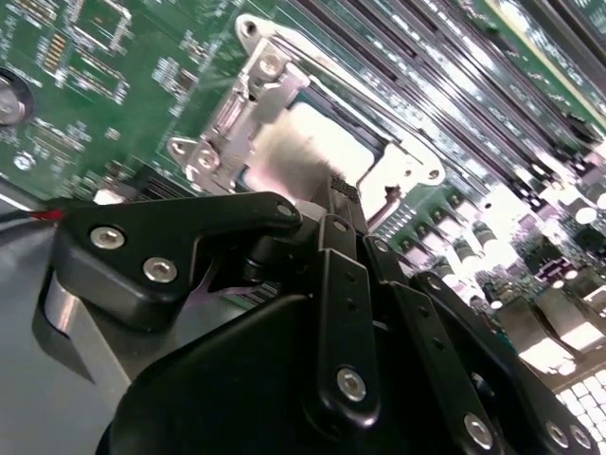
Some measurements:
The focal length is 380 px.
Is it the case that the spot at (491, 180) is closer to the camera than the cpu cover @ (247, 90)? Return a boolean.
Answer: False
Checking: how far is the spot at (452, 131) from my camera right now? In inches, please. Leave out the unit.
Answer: 5.9
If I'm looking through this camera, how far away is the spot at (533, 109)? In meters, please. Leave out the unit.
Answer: 0.143
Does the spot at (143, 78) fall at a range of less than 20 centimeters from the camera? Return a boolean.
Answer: True
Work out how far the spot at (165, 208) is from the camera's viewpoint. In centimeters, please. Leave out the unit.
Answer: 8.9
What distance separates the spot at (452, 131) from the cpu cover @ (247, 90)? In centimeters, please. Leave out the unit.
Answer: 8.2
